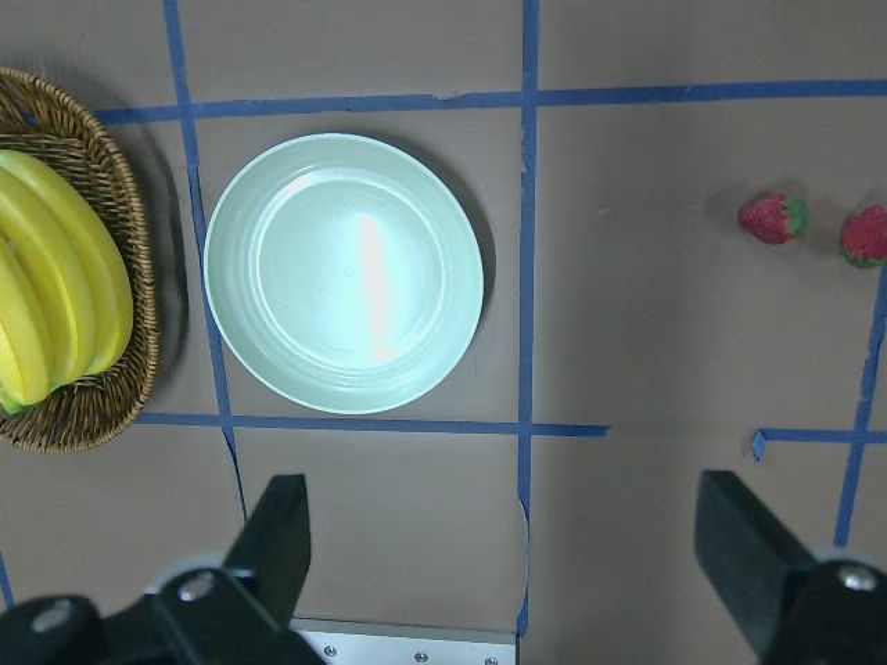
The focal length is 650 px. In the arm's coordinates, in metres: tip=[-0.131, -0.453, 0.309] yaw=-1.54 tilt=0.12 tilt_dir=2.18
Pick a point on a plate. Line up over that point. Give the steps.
Plate: pixel (343, 273)
Where the gripper would land: (523, 267)
Offset right in the picture ≈ -0.129 m
Offset up in the picture ≈ -0.003 m
Picture right, in the arm's axes = (cos(yaw), sin(yaw)) = (cos(-1.54), sin(-1.54)) = (0.031, -1.000)
Picture up, in the arm's axes = (-sin(yaw), cos(yaw)) = (1.000, 0.031)
Move = offset right × picture right + offset up × picture up = -0.129 × (0.031, -1.000) + (-0.003) × (1.000, 0.031) = (-0.007, 0.129) m
New position = tip + move = (-0.131, -0.453) + (-0.007, 0.129) = (-0.138, -0.324) m
Distance to move = √((-0.007)² + 0.129²) = 0.129 m
Lined up to begin with (within 0.02 m)? 0.129 ≥ 0.02, so no
